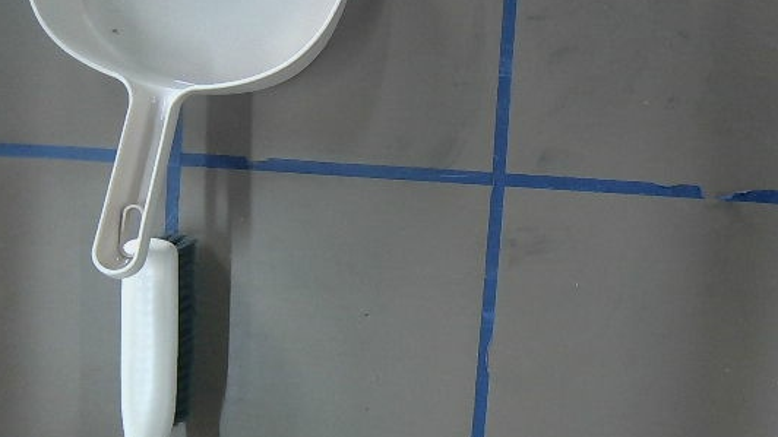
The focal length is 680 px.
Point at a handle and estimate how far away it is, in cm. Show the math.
Position in the image: (138, 177)
Opposite edges: (115, 276), (157, 89)
Span in the image = sqrt((157 - 115)^2 + (276 - 89)^2) = 192 px
True span ≈ 12.4 cm
Distance from the camera = focal length * true span / span in the image = 680 * 12.4 / 192 = 43.9 cm
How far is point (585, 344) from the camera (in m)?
0.516
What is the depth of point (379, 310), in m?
0.516
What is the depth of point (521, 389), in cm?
52.0
